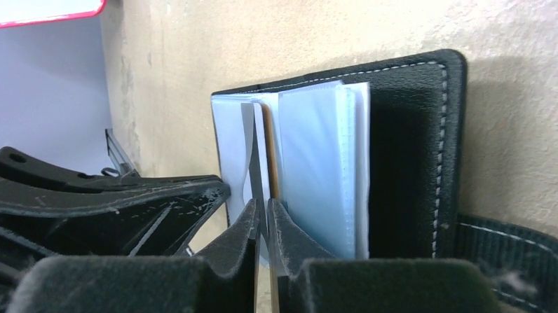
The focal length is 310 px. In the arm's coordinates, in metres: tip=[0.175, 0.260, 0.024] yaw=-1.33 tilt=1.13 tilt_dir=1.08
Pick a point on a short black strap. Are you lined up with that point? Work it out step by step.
Short black strap: pixel (513, 251)
Spot straight below the gripper: (290, 198)
Gap right in the image ≈ 0.095 m
Gap up in the image ≈ 0.012 m (measured in the arm's xy plane; from this camera angle, the point appears below the landing spot)
Image right, in the arm's axes = (cos(yaw), sin(yaw)) = (cos(-1.33), sin(-1.33)) = (0.238, -0.971)
Image up, in the arm's axes = (-sin(yaw), cos(yaw)) = (0.971, 0.238)
Move = gap right × image right + gap up × image up = 0.095 × (0.238, -0.971) + 0.012 × (0.971, 0.238) = (0.034, -0.089) m
Target = tip + move = (0.175, 0.260) + (0.034, -0.089) = (0.209, 0.171) m
Length of the move = √(0.034² + (-0.089)²) = 0.095 m
Lined up (within 0.02 m)? 0.095 ≥ 0.02, so no
